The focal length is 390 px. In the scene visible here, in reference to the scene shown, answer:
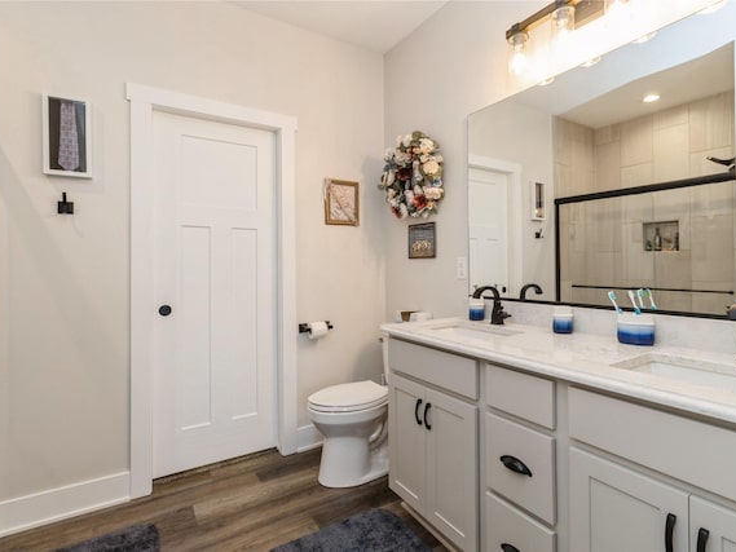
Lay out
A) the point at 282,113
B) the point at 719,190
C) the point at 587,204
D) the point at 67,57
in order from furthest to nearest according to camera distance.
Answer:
the point at 282,113
the point at 67,57
the point at 587,204
the point at 719,190

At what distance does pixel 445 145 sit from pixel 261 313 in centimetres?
156

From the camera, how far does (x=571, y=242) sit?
173 cm

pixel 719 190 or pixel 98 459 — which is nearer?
pixel 719 190

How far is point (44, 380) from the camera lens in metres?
1.90

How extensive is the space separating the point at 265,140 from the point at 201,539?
7.16ft

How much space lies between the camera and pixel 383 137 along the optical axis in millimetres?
2902

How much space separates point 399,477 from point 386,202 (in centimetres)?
182

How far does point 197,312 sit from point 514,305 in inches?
70.9

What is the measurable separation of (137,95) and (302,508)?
227 cm

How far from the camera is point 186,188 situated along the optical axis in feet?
7.54

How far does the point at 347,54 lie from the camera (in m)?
2.75

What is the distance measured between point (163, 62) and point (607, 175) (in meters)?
2.31

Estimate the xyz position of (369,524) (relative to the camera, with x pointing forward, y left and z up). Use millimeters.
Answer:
(1765, -8, -1127)

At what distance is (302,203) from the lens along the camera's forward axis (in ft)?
8.46

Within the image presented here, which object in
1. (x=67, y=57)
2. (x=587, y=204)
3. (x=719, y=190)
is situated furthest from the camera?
(x=67, y=57)

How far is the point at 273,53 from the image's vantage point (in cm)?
248

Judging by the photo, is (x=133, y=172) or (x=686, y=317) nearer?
(x=686, y=317)

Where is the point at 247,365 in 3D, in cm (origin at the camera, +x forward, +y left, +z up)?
(248, 75, -56)

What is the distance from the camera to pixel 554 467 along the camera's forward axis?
1.13 metres

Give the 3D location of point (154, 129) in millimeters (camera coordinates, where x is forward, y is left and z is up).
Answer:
(2204, 1183, 813)

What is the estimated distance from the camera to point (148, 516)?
1898 mm

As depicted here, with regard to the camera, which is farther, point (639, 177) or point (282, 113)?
point (282, 113)
